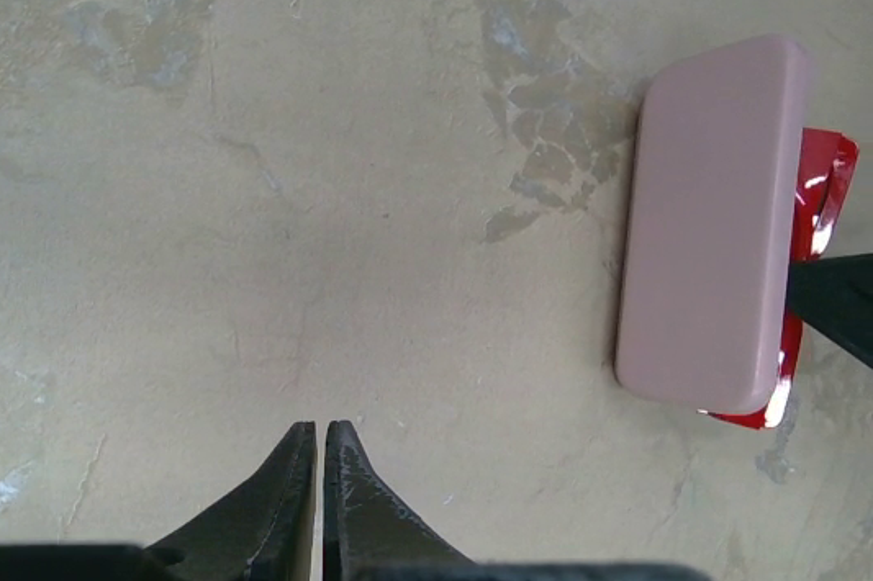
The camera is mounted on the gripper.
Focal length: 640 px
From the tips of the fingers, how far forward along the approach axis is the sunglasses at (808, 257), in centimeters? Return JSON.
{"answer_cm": 13.6}
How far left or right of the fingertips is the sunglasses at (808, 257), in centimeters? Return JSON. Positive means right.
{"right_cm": 21.6}
